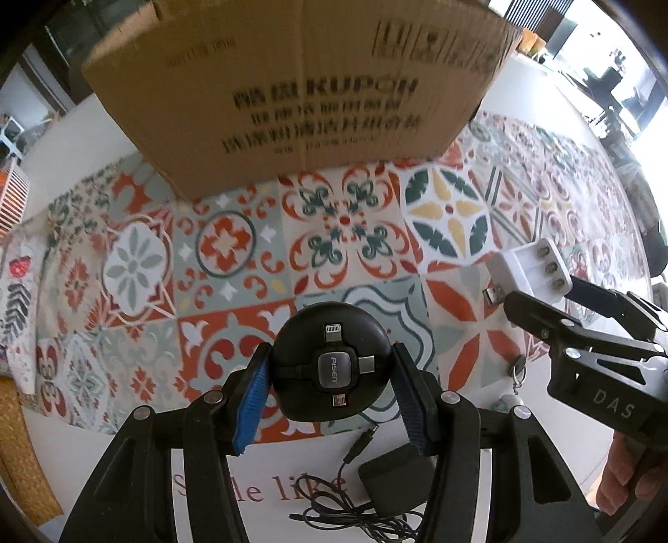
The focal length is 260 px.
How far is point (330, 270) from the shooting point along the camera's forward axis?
17.8cm

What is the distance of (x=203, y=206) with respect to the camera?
0.602 ft

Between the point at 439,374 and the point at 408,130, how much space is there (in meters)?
0.178

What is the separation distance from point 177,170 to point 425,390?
0.599 ft

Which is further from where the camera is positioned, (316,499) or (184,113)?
(316,499)

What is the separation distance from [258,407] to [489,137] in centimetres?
32.9

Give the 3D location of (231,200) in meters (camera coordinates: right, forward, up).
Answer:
(-0.079, 0.186, 0.066)

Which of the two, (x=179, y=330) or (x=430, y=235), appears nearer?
(x=179, y=330)

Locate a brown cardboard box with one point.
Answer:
(292, 84)

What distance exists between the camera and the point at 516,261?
12.6cm

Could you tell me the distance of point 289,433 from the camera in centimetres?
15.5

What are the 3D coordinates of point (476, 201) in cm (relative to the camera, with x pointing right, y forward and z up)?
(13.2, 19.8, 7.5)

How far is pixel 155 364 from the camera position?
15.8cm

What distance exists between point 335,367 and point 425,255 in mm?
125

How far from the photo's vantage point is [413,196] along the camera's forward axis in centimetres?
19.4

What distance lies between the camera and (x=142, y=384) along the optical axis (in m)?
0.153

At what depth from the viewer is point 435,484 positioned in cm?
4.2

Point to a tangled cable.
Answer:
(393, 476)

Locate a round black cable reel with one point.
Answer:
(330, 359)

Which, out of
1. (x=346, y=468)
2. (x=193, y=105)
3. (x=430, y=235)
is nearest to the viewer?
(x=193, y=105)
